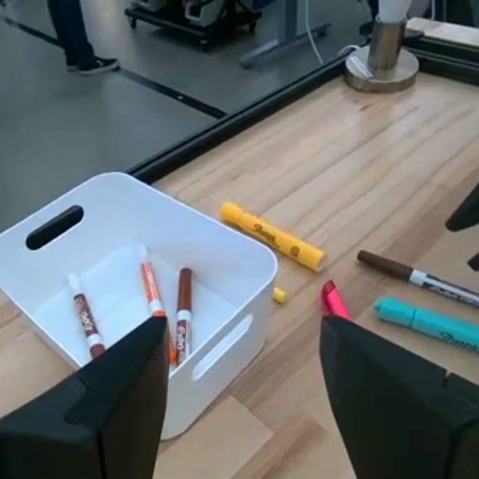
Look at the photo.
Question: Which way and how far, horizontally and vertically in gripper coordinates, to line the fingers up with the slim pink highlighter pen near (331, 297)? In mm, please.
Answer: It's 88 mm right and 98 mm down in the gripper's frame.

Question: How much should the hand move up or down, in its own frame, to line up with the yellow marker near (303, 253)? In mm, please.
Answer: The up/down offset of the yellow marker near (303, 253) from the tool axis, in the gripper's frame, is 77 mm down.

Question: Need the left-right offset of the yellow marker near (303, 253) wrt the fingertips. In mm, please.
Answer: 73 mm right, more or less.

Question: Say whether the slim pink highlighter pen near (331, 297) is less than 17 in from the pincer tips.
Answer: yep

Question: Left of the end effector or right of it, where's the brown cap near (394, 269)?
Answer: My answer: right.

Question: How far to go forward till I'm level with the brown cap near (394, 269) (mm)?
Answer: 264 mm from the fingertips.

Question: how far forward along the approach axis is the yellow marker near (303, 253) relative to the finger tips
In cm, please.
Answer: Estimated 28.4 cm.

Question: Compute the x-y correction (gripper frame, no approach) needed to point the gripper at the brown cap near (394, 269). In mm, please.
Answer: To center the brown cap near (394, 269) on the tool axis, the gripper moves 146 mm right and 83 mm down.

